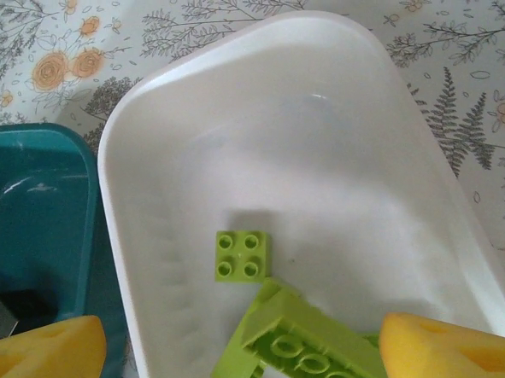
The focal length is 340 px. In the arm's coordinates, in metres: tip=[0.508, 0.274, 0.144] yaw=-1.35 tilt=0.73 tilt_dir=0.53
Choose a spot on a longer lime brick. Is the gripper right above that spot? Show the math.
Longer lime brick: at (304, 354)
Spot straight below the gripper: (276, 316)
Error right in the image ~ 0.010 m
Error up in the image ~ -0.018 m
Image right, in the arm's axes = (cos(yaw), sin(yaw)) = (cos(-1.35), sin(-1.35)) = (0.219, -0.976)
Image up, in the arm's axes = (-sin(yaw), cos(yaw)) = (0.976, 0.219)
Move = error right * image right + error up * image up = 0.010 * (0.219, -0.976) + (-0.018) * (0.976, 0.219) = (-0.015, -0.014) m
Target = tip + move = (0.508, 0.274) + (-0.015, -0.014) = (0.493, 0.260) m
Length of the move = sqrt((-0.015)**2 + (-0.014)**2) = 0.021 m
Lined up (within 0.02 m)? 0.021 >= 0.02, so no
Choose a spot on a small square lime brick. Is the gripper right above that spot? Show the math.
Small square lime brick: at (241, 255)
Spot straight below the gripper: (276, 316)
Error right in the image ~ -0.027 m
Error up in the image ~ 0.033 m
Image right, in the arm's axes = (cos(yaw), sin(yaw)) = (cos(-1.35), sin(-1.35)) = (0.219, -0.976)
Image up, in the arm's axes = (-sin(yaw), cos(yaw)) = (0.976, 0.219)
Move = error right * image right + error up * image up = -0.027 * (0.219, -0.976) + 0.033 * (0.976, 0.219) = (0.026, 0.034) m
Target = tip + move = (0.508, 0.274) + (0.026, 0.034) = (0.534, 0.308) m
Length of the move = sqrt(0.026**2 + 0.034**2) = 0.043 m
Lined up (within 0.02 m)? 0.043 >= 0.02, so no
